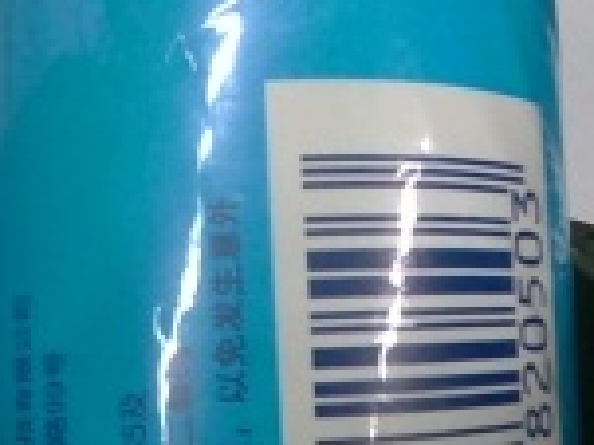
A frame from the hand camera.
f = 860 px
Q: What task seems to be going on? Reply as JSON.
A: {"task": "viewing a packaged product's barcode up close"}
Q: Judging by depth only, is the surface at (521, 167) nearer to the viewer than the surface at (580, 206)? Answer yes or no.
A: yes
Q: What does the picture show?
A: It shows a blurry close-up of a shiny blue package with Chinese text and a dark blue barcode on a white label.
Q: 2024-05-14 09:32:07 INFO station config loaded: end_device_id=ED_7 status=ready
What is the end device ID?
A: The end device ID is ED_7.
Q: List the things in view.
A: In view are a shiny blue package, a white barcode panel with digits, some Chinese text, and a dark object at the right edge.
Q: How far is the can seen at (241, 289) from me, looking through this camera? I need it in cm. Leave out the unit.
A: 6.9
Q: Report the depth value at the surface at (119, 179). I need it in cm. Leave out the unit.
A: 7.1
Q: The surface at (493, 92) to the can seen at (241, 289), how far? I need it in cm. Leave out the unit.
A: 3.0
